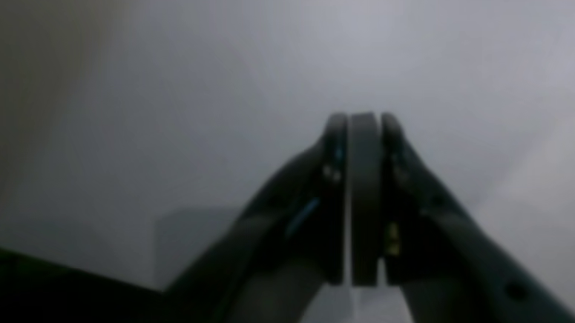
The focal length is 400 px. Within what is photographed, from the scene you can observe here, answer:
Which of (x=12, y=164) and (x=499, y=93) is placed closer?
(x=499, y=93)

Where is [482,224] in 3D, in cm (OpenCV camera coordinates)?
(7.3, 2.4, 14.2)

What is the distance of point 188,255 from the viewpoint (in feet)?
0.616

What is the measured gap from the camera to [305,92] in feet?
0.546

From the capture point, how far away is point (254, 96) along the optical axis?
0.573 feet

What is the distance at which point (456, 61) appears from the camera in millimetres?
144

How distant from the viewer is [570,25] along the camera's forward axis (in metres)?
0.129

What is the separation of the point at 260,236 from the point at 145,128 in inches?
5.28

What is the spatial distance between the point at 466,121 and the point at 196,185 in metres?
0.117

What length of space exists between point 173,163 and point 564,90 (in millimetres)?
162

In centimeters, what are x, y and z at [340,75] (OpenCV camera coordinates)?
(2.1, -3.5, 16.1)

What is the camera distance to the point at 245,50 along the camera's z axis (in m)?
0.175

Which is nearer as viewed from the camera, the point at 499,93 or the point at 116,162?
the point at 499,93

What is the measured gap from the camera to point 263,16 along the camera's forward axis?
0.172 m

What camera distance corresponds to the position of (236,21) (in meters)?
0.176

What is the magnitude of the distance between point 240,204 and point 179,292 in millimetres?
112

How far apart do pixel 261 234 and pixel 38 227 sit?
0.594 feet

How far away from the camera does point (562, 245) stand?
0.131 meters

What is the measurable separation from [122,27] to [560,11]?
183 millimetres

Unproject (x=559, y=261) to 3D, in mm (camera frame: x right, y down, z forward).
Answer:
(99, 37, 132)

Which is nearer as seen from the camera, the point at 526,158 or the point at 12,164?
the point at 526,158
